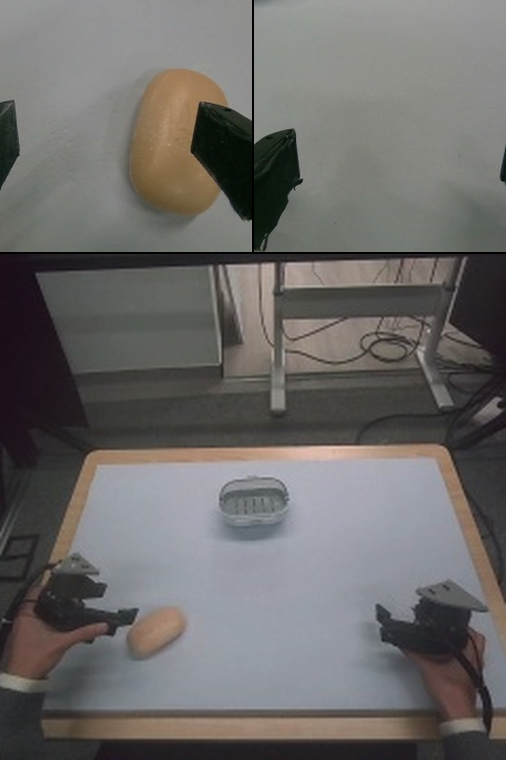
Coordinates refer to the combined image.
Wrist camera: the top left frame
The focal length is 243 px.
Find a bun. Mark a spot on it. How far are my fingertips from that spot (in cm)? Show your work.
Where the fingertips would meet: at (101, 111), depth ≈ 10.8 cm
Bun: at (172, 143), depth ≈ 13.6 cm
Forward = object depth − fingertip depth = 13.6 − 10.8 = 2.8 cm
Right of the fingertips ≈ 4.1 cm
Down from the fingertips ≈ 1.7 cm
Distance = √(forward² + right² + down²) = √(2.8² + 4.1² + 1.7²) = 5.2 cm
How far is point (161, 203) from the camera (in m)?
0.13
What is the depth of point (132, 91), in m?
0.17
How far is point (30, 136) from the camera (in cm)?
15.3
